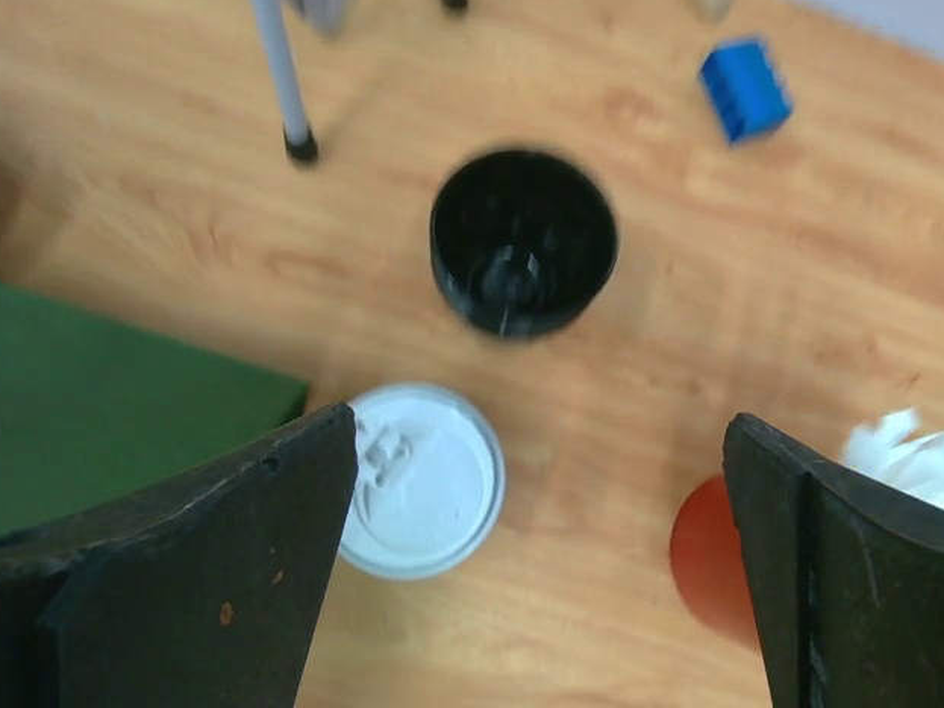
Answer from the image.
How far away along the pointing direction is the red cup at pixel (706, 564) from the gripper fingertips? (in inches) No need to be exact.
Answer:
2in.
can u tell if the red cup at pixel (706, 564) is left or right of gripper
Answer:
Right.
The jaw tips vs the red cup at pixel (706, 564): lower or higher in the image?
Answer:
Higher.
